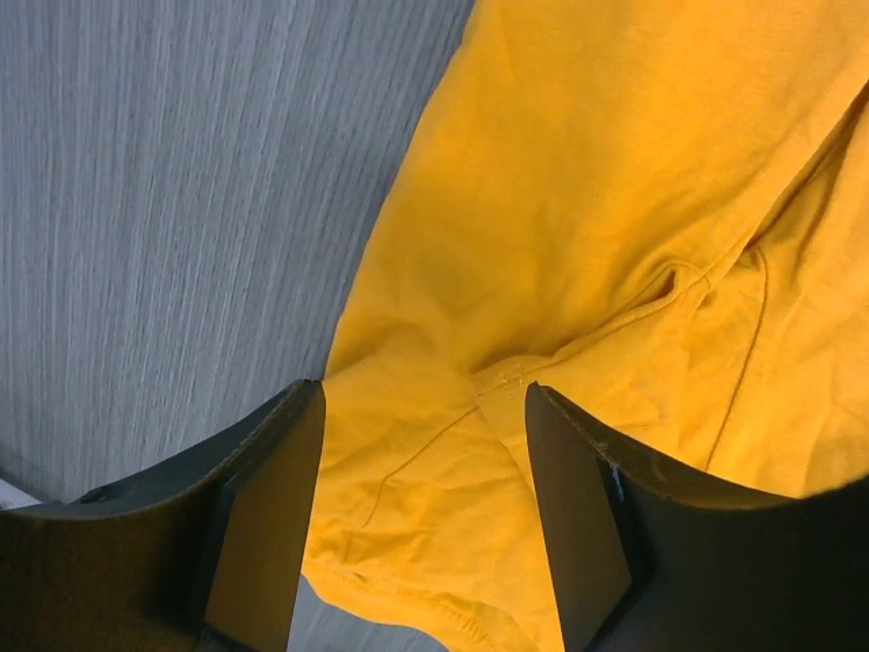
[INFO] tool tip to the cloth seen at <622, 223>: 79 mm.
